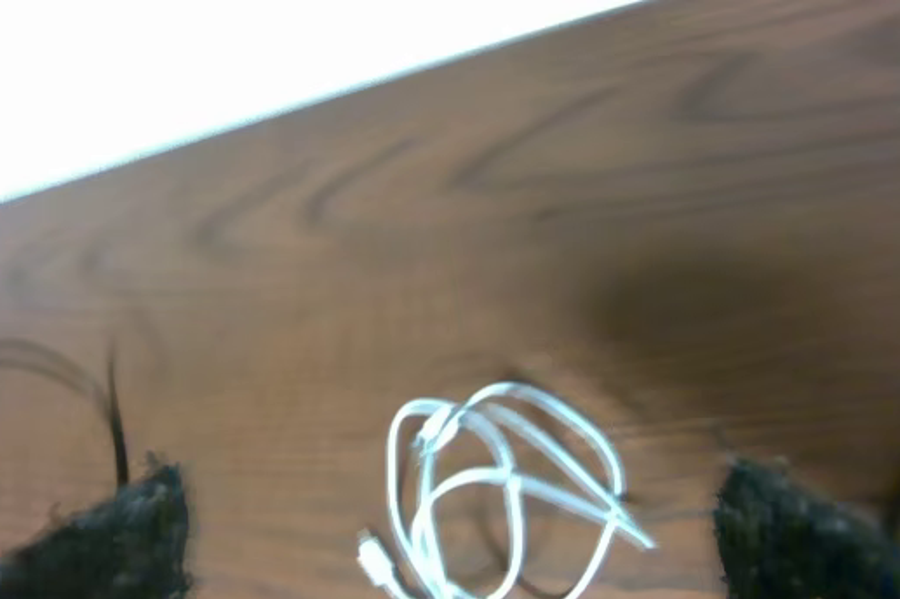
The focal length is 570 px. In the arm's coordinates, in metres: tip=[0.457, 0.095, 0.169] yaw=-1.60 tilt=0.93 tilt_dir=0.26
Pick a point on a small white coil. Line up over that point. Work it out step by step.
Small white coil: pixel (484, 417)
Spot straight below the gripper: (586, 560)
Offset right in the image ≈ -0.044 m
Offset up in the image ≈ 0.067 m
Image right, in the arm's axes = (cos(yaw), sin(yaw)) = (cos(-1.60), sin(-1.60)) = (-0.029, -1.000)
Image up, in the arm's axes = (-sin(yaw), cos(yaw)) = (1.000, -0.029)
Move = offset right × image right + offset up × image up = -0.044 × (-0.029, -1.000) + 0.067 × (1.000, -0.029) = (0.068, 0.042) m
Target = tip + move = (0.457, 0.095) + (0.068, 0.042) = (0.525, 0.137) m
Length of the move = √(0.068² + 0.042²) = 0.080 m
Lined up to begin with (within 0.02 m)? 0.080 ≥ 0.02, so no
